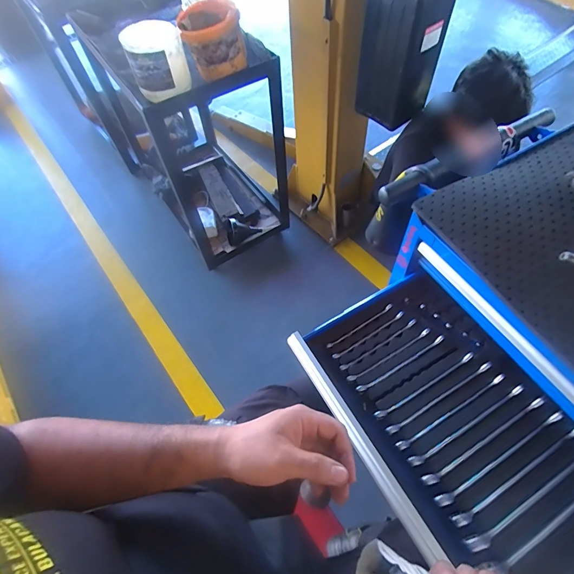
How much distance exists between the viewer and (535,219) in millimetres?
546

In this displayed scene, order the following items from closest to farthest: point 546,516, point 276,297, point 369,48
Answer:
point 546,516
point 369,48
point 276,297

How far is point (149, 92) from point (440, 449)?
1213mm

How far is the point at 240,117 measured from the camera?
2.544 m

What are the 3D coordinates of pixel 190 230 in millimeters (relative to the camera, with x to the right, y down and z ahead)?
(-510, -297, 1881)

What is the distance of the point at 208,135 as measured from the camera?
2.424m

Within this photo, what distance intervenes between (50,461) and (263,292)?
141.9cm

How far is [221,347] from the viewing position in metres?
1.664

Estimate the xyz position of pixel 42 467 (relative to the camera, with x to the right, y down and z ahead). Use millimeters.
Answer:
(-224, 166, 325)

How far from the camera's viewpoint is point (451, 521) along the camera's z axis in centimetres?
49.1

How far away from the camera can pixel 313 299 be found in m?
1.760

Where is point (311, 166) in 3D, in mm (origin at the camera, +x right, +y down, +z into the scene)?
(131, -655, 1928)

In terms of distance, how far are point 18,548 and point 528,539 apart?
575 millimetres

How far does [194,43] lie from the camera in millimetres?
1131

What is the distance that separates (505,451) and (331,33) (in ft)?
4.518

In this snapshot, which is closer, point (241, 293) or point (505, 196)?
point (505, 196)

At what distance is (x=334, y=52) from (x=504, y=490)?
4.607 feet

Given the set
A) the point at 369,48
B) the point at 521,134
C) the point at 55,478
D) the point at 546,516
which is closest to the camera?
the point at 55,478

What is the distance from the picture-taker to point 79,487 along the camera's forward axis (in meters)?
0.333

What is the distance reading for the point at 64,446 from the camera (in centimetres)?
34.3

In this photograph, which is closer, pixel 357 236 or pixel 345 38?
pixel 345 38

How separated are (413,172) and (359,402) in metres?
0.444

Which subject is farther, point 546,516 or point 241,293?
point 241,293
